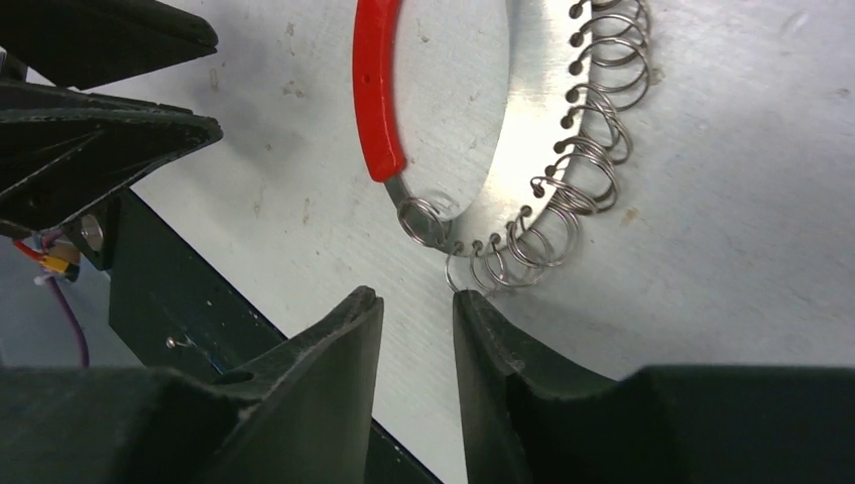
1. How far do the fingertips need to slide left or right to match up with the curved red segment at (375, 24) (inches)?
left by 0.6 inches
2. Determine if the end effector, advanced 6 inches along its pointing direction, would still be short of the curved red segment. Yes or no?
no
